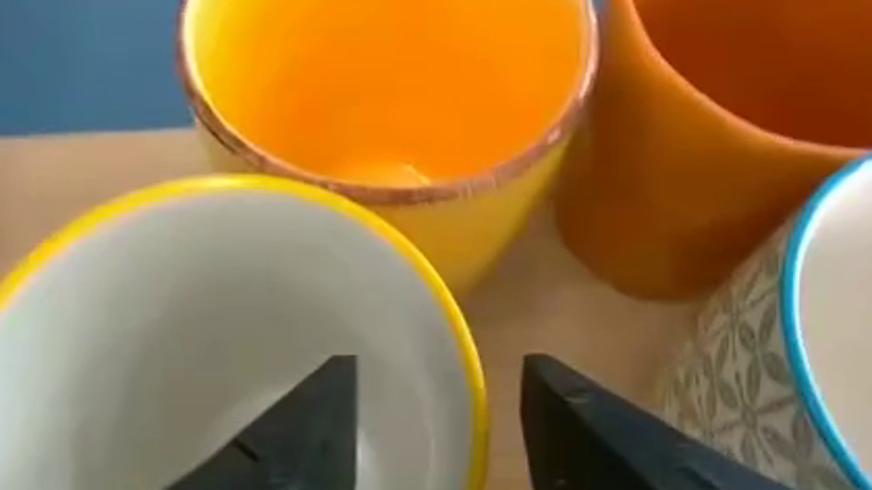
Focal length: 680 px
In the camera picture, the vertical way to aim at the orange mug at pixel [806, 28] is up.
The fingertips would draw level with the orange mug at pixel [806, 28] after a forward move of 0.102m.
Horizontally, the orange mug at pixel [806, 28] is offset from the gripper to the right.
